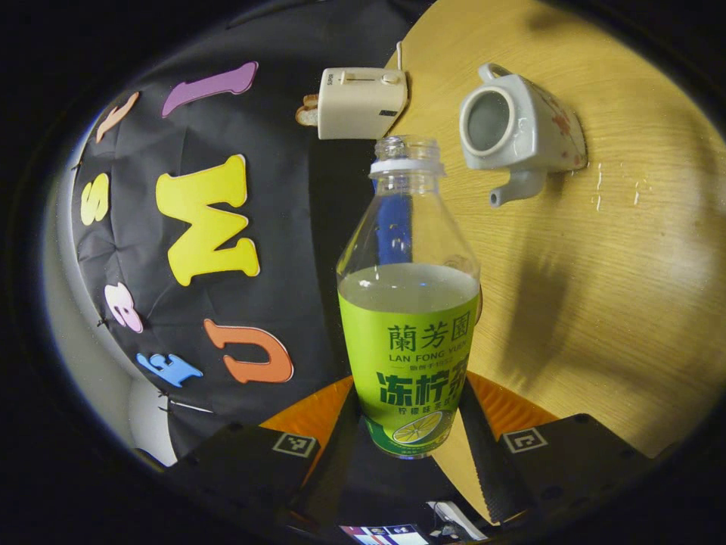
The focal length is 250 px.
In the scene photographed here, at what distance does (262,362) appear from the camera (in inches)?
26.84

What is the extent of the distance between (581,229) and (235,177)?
0.651 m

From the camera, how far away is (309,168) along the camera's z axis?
1.728 ft

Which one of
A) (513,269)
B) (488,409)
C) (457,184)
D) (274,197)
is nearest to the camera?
(488,409)

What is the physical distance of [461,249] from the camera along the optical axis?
8.4 cm

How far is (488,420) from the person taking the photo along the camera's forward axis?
7.3cm

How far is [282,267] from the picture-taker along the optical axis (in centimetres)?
60.0

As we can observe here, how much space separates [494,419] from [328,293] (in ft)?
1.920

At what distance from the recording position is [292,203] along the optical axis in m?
0.550

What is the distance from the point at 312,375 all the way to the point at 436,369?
73.0cm

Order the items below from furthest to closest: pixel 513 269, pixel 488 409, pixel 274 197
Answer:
1. pixel 274 197
2. pixel 513 269
3. pixel 488 409

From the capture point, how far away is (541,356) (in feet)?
0.472

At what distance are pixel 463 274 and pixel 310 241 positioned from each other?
541mm

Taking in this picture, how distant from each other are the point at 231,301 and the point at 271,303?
127 mm

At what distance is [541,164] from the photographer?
3.13 inches

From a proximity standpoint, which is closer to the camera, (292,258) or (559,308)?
(559,308)

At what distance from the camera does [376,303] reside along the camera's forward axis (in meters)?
0.082

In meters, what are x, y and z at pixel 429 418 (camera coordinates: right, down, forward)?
(0.029, 0.080, 0.093)

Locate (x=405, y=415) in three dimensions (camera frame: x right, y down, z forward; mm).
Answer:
(17, 75, 92)

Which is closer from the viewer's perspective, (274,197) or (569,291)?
(569,291)

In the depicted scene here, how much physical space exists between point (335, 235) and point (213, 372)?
2.353 feet

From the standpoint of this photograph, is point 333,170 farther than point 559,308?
Yes

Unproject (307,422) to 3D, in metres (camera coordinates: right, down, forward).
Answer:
(-0.028, 0.073, 0.085)
